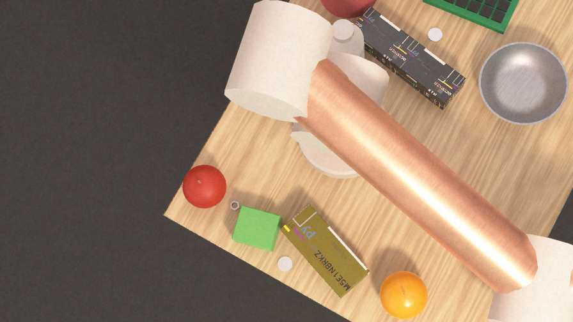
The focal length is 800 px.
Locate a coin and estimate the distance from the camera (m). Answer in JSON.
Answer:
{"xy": [284, 264], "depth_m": 1.146}

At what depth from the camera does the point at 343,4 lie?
3.857 ft

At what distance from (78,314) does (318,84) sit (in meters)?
1.14

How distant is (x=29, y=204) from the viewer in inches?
74.74

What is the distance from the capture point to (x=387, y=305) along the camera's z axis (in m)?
1.07

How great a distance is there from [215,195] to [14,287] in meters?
0.93

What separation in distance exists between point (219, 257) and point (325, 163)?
74.5cm

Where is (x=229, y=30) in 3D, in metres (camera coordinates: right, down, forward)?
(-0.137, -0.316, 1.945)

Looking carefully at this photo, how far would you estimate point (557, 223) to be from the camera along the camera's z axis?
5.773ft

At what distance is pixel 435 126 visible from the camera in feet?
3.84

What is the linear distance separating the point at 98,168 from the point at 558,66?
113.6 cm

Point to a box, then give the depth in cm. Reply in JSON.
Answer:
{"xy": [409, 59], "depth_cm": 115.9}

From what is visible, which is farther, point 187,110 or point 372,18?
point 187,110

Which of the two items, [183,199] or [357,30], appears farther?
[183,199]

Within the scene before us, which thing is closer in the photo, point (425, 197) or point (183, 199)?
point (425, 197)

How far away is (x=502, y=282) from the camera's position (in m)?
0.96

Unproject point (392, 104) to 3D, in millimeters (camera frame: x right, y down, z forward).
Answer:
(157, -84, 1185)

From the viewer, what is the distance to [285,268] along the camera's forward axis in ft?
3.76

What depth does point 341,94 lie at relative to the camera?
3.004ft
